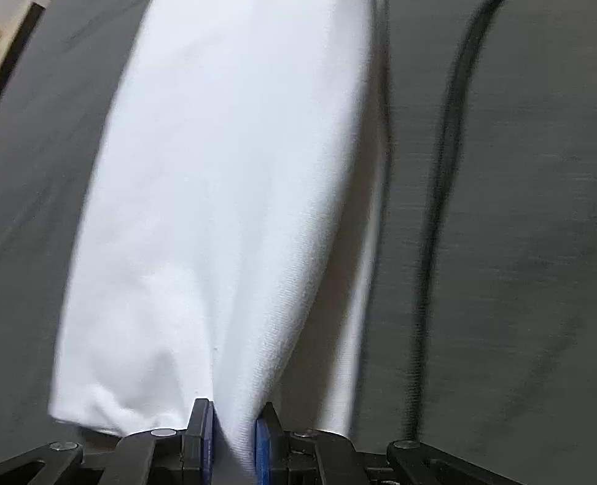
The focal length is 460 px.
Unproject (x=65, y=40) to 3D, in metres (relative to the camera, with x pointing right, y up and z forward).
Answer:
(-0.300, 0.287, 0.532)

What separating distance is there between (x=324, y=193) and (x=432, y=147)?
63mm

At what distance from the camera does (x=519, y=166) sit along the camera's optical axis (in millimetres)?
174

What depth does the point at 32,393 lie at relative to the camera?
33.8 cm

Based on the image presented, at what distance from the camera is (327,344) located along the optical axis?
17.5 centimetres

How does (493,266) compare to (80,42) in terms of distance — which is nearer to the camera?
(493,266)

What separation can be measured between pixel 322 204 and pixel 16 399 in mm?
357

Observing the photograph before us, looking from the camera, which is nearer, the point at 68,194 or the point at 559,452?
the point at 559,452

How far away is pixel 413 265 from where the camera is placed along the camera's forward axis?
0.187m

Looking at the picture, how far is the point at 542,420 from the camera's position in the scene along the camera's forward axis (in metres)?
0.144

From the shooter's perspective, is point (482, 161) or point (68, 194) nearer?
point (482, 161)

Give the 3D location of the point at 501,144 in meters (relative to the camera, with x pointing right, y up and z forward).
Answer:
(0.086, 0.043, 0.180)

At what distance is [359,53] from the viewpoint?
0.625ft

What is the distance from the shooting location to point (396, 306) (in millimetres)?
184

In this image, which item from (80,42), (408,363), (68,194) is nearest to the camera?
(408,363)

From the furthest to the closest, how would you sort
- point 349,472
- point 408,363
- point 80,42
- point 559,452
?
point 80,42 > point 408,363 > point 559,452 > point 349,472

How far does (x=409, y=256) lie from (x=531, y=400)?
0.076m

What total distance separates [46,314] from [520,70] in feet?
1.271

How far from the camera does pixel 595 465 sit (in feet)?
0.417

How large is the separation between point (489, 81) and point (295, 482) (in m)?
0.182

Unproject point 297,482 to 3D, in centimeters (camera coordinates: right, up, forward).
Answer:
(0.1, -5.3, 9.4)

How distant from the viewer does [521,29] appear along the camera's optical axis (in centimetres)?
18.9

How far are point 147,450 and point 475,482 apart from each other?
70mm
